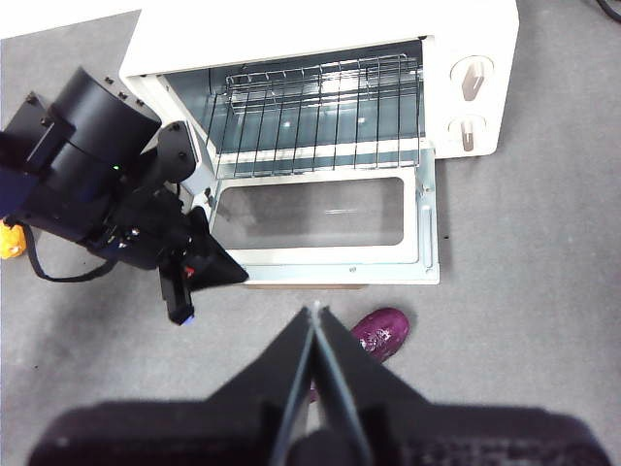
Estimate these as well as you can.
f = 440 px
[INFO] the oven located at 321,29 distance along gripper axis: 0.313 m
